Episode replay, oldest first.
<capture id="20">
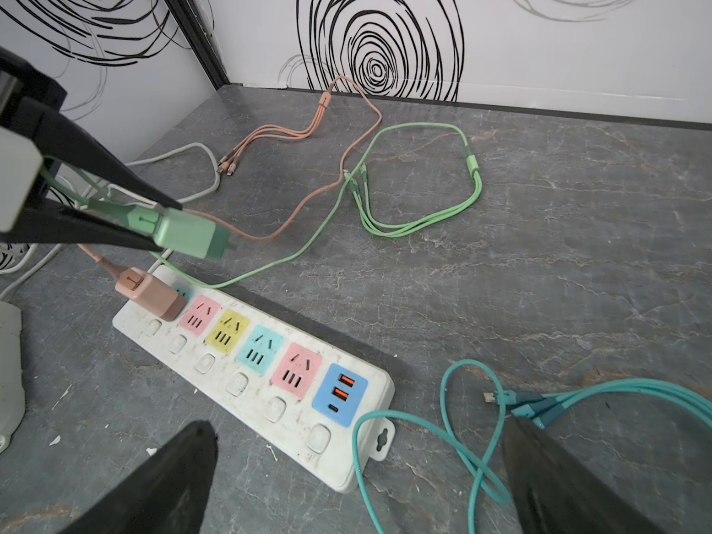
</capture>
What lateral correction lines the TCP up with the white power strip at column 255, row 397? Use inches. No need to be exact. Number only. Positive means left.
3
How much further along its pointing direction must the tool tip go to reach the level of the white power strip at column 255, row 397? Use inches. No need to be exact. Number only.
4
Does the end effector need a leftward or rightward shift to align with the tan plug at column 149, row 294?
left
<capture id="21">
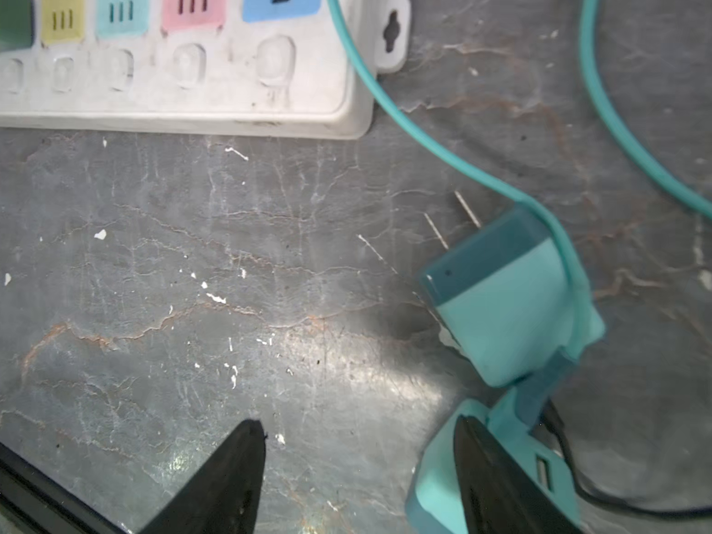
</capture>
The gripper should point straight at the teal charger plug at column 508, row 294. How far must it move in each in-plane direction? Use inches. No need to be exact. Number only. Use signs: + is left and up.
-2, 1
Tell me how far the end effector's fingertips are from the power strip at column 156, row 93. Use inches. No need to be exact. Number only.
6
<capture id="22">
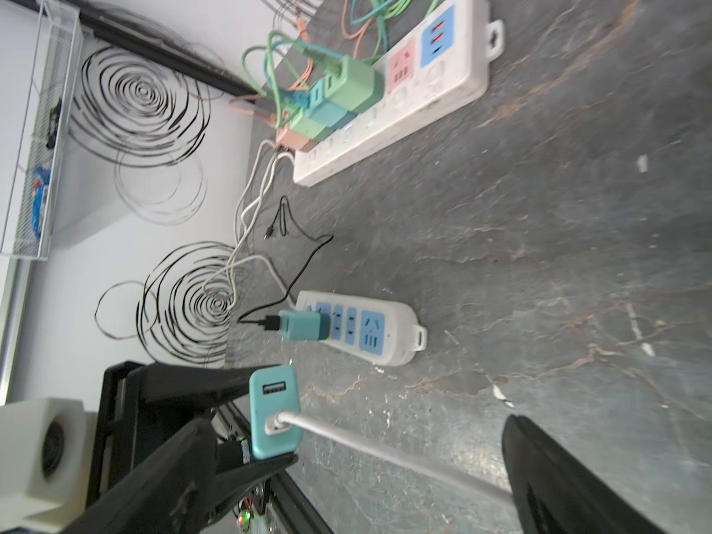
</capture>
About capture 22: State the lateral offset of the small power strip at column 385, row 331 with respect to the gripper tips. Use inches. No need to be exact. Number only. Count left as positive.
-1
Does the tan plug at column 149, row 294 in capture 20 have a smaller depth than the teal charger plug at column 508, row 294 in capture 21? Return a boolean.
False
